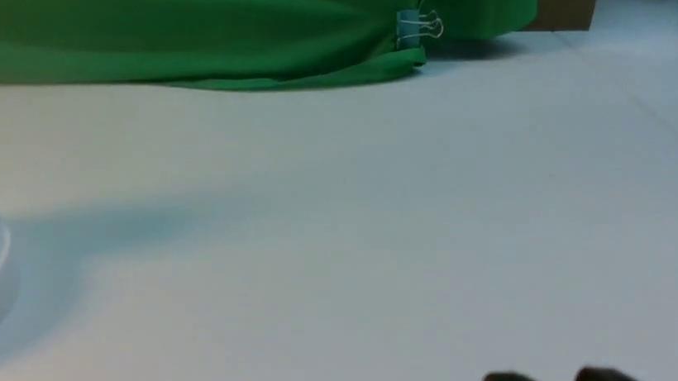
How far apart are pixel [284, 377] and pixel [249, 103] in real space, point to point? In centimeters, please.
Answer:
33.0 centimeters.
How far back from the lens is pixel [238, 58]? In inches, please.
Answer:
26.0 inches.
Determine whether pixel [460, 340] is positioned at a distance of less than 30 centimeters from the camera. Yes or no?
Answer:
No.
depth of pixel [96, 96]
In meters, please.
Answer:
0.628 meters.
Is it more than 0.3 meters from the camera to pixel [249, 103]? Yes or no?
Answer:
Yes.
